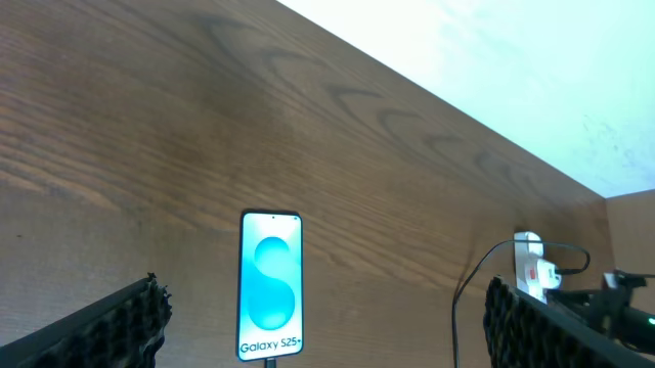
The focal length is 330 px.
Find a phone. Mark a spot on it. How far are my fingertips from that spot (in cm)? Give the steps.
Where the fingertips would meet: at (326, 301), depth ≈ 9.5 cm
Phone: at (269, 305), depth ≈ 36.7 cm
Forward = object depth − fingertip depth = 36.7 − 9.5 = 27.2 cm
Right of the fingertips ≈ -6.6 cm
Down from the fingertips ≈ 10.0 cm
Straight-line distance = √(forward² + right² + down²) = √(27.2² + (-6.6)² + 10.0²) = 29.7 cm
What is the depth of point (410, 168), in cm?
54.7
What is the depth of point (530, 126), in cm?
67.5
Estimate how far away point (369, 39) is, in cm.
52.8
